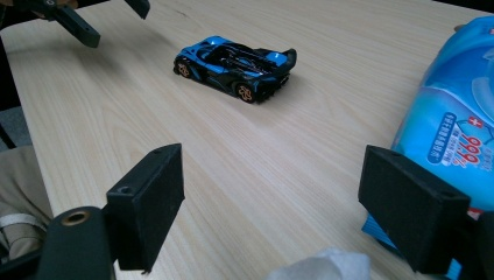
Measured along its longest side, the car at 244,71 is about 5 in.
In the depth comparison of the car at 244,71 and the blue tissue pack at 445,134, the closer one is the blue tissue pack.
